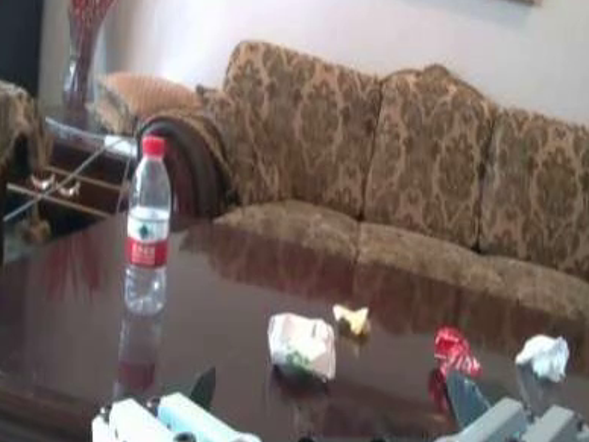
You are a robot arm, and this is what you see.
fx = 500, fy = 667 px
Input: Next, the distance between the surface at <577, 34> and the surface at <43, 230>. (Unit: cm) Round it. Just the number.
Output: 247
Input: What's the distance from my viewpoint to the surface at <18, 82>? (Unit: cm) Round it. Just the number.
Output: 260
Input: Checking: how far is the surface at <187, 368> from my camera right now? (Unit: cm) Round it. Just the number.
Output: 68
